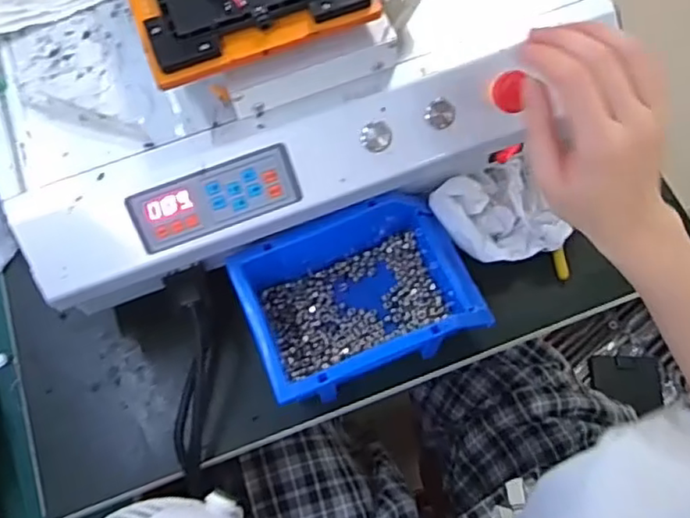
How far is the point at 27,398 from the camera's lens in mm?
529

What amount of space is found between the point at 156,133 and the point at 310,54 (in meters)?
0.120

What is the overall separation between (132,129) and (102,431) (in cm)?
25.5

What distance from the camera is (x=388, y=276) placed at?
1.784 ft

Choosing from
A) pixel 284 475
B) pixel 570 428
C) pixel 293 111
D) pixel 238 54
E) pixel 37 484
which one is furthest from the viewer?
pixel 570 428

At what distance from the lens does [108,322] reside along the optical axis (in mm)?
542

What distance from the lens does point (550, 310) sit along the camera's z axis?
21.21 inches

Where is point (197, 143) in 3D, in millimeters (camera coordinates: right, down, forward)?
(-102, -80, 427)

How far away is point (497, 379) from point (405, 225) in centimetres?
26.7

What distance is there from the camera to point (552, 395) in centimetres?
68.0

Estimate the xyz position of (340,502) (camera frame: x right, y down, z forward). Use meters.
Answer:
(-0.004, 0.236, 0.598)

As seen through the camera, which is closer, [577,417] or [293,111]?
[293,111]

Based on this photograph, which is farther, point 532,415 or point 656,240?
point 532,415

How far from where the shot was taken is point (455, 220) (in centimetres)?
52.1

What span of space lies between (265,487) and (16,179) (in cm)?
35.2

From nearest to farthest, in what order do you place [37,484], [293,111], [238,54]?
[238,54]
[293,111]
[37,484]

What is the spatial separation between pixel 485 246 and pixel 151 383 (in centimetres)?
30.6

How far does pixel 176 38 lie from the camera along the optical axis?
388 mm

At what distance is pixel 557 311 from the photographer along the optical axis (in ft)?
1.760

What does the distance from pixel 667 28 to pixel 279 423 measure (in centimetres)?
191.3

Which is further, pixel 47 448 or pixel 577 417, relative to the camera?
pixel 577 417

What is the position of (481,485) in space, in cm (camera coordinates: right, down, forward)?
(15.2, 25.1, 68.5)

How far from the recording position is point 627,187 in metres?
0.371
